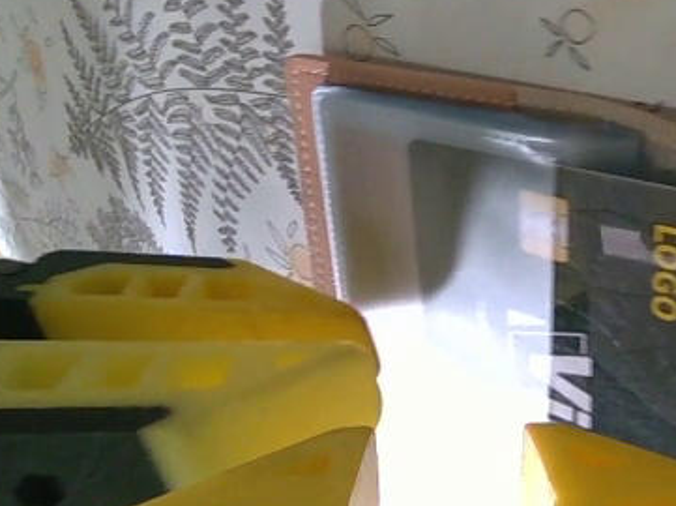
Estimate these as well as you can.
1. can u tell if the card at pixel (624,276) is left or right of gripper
right
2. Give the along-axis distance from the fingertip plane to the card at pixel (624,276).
2.7 cm
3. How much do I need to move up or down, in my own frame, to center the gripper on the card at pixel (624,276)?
up 1.0 cm
